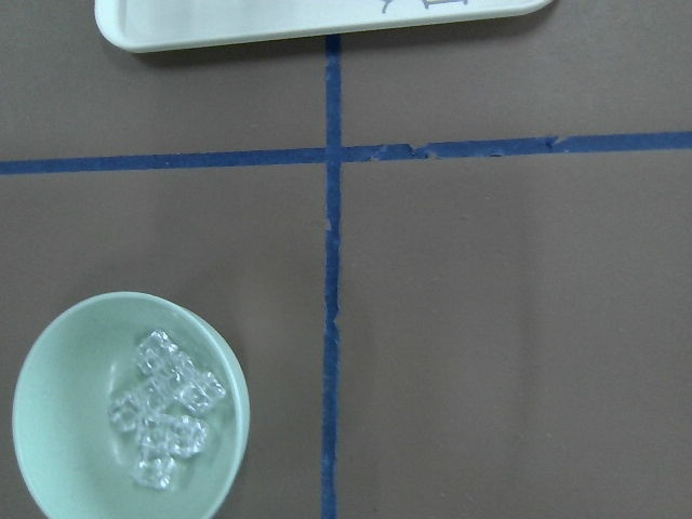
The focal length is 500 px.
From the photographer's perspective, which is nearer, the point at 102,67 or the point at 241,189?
the point at 241,189

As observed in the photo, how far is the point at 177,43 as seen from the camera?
0.311m

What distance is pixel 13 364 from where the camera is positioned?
0.324 m

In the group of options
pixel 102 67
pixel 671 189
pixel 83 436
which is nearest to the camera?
pixel 671 189

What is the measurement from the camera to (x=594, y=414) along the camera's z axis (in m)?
0.265

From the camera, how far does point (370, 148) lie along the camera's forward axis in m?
0.296

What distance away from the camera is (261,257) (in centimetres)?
30.1

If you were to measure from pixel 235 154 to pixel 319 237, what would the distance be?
75 mm

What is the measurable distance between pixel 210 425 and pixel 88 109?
0.718ft

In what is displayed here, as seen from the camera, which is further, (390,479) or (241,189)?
(241,189)

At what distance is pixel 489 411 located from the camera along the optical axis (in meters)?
0.273

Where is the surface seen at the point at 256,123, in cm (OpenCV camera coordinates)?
(-5.6, -8.3, 30.9)

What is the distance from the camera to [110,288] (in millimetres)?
315

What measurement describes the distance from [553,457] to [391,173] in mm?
179

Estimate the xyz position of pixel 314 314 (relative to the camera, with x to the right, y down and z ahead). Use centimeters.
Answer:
(-1.9, 3.3, 29.3)

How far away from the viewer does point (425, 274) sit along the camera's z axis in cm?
28.5

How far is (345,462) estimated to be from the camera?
0.932ft

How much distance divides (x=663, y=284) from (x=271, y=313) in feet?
0.707

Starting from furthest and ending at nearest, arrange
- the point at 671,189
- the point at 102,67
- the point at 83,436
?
the point at 102,67 > the point at 83,436 > the point at 671,189

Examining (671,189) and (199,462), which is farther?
(199,462)

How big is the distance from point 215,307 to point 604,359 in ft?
0.726

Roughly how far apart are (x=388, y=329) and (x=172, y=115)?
19.1 cm

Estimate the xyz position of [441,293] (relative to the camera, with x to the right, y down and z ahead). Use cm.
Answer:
(5.3, 2.0, 28.2)
